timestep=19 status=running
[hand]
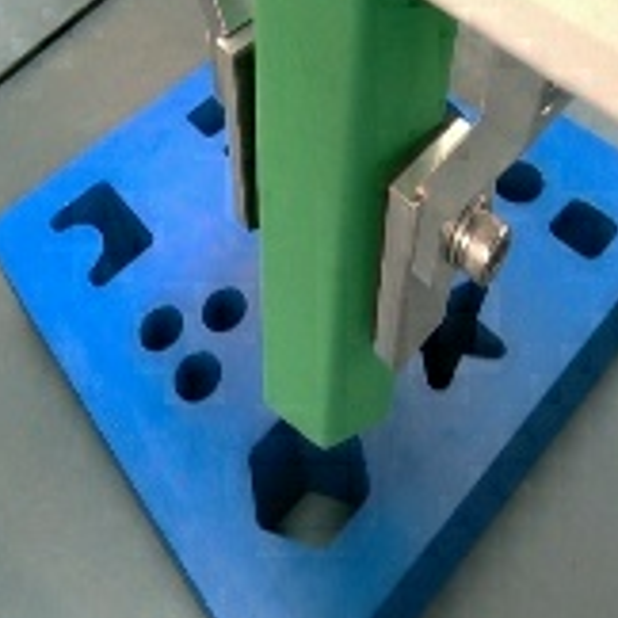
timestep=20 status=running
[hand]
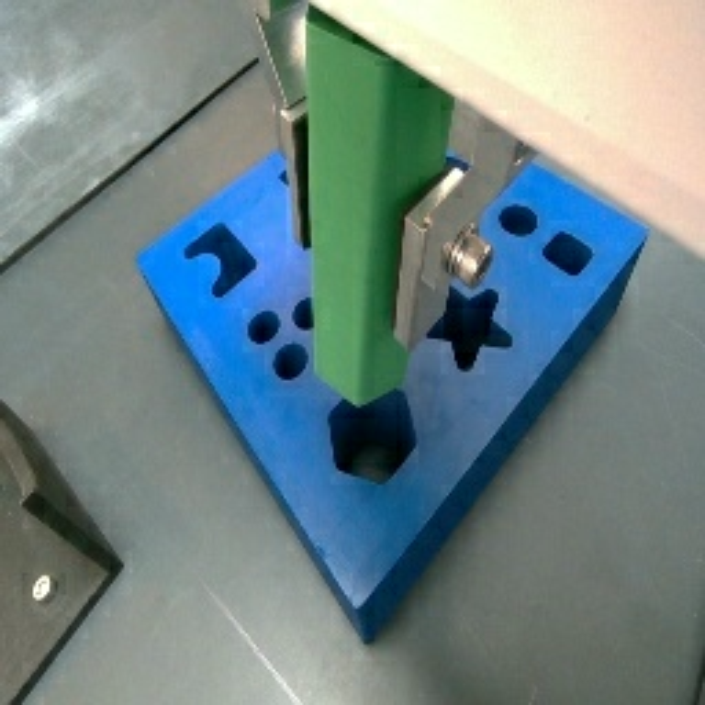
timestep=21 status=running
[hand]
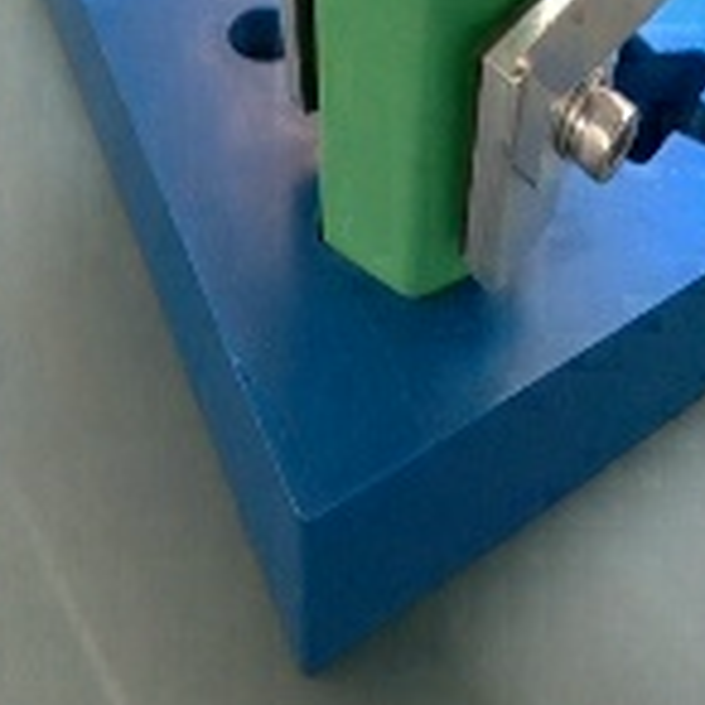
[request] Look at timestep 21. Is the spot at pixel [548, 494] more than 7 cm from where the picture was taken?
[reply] yes
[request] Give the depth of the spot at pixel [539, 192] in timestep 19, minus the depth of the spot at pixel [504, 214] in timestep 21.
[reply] 14.2 cm
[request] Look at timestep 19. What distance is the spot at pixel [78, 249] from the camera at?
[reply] ~27.0 cm
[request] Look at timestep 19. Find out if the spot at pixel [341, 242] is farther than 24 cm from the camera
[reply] no
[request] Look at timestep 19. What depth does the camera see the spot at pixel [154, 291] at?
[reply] ~25.2 cm
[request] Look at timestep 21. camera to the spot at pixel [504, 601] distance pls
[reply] ~17.1 cm
